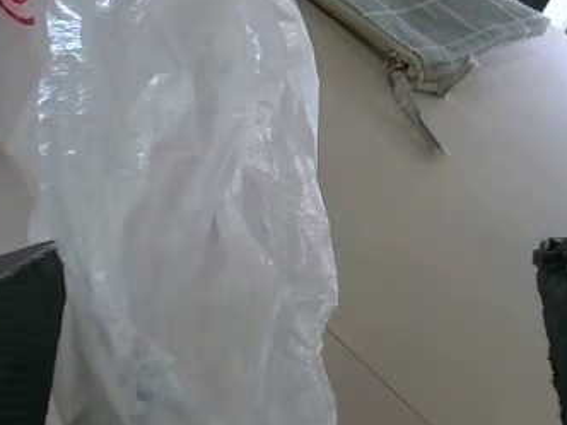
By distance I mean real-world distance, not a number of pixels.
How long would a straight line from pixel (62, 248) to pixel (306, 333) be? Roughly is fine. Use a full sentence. The straight-line distance between pixel (62, 248) and pixel (306, 333) is 4 cm.
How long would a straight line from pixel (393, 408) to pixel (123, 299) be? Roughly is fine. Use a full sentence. The straight-line distance between pixel (393, 408) and pixel (123, 299) is 11 cm.
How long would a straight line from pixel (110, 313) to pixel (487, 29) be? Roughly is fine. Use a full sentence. The straight-line distance between pixel (110, 313) and pixel (487, 29) is 38 cm.
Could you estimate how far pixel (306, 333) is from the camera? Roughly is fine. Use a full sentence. The distance between the lens and pixel (306, 333) is 12 cm.
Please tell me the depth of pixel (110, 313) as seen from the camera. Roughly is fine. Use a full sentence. Seen from the camera, pixel (110, 313) lies at a depth of 9 cm.
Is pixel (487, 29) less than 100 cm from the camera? Yep
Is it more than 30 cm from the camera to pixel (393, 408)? Nope
